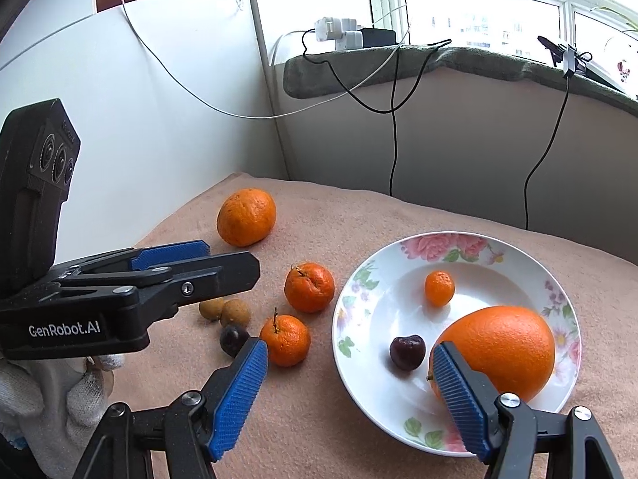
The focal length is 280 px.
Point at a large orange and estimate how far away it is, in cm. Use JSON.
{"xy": [503, 347], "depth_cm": 11.6}
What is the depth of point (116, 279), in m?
0.074
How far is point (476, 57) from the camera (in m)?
0.269
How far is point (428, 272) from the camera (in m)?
0.224
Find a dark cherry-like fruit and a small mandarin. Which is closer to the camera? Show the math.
Dark cherry-like fruit: at (407, 352), depth ~ 17.1 cm
Small mandarin: at (440, 287), depth ~ 20.1 cm
Compare the depths: 17.1 < 20.1
Closer: dark cherry-like fruit
